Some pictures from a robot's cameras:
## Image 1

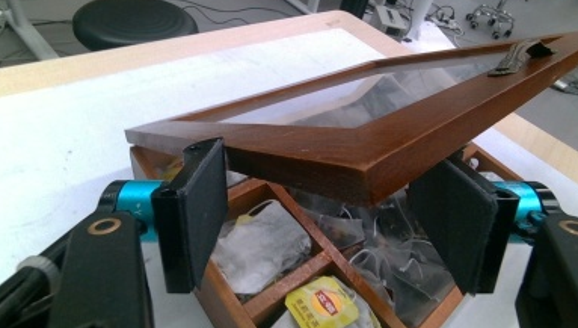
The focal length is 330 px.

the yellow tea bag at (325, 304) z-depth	0.166 m
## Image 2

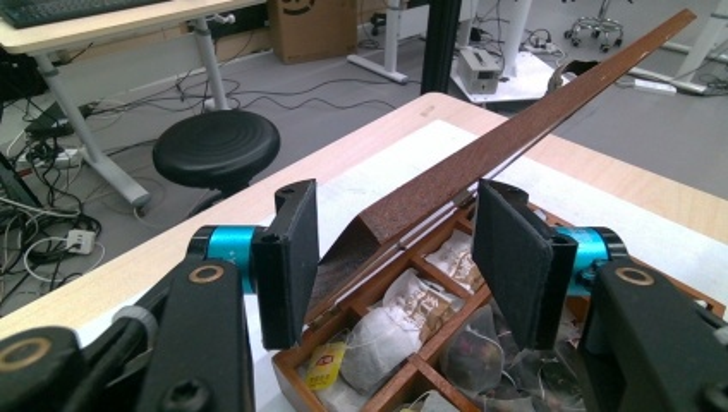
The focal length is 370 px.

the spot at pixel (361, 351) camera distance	0.236 m
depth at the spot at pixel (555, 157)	0.517 m
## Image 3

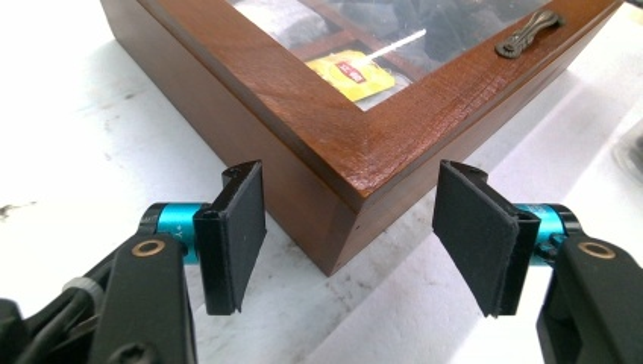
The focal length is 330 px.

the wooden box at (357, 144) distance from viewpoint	0.094 m
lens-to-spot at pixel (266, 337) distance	0.115 m
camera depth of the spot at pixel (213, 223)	0.070 m
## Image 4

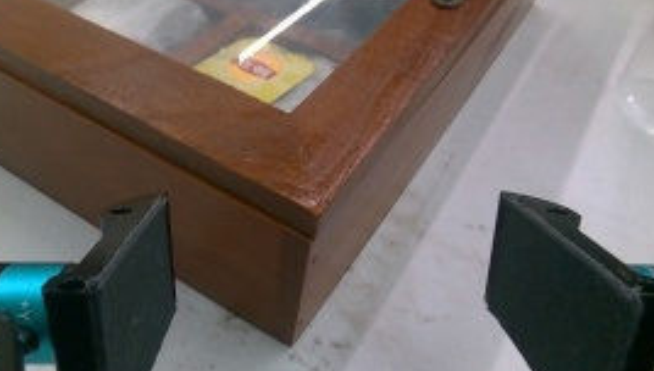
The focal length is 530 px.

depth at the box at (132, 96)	0.125 m
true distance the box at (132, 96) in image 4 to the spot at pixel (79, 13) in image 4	0.054 m
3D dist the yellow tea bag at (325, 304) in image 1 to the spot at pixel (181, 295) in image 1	0.094 m
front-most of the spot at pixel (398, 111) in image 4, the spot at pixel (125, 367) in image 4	the spot at pixel (125, 367) in image 4
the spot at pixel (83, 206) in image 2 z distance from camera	1.415 m
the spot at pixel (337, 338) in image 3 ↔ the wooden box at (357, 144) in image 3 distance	0.071 m
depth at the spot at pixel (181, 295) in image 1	0.205 m
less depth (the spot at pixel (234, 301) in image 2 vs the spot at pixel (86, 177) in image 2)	the spot at pixel (234, 301) in image 2
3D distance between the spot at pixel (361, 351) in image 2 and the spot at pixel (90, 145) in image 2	1.656 m
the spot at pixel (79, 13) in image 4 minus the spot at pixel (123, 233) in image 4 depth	0.074 m
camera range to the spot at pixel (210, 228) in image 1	0.085 m
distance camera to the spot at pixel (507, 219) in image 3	0.070 m
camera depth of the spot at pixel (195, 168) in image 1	0.081 m
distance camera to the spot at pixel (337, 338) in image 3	0.118 m
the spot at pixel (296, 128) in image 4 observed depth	0.125 m
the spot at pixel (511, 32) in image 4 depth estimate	0.267 m
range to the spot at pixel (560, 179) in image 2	0.459 m
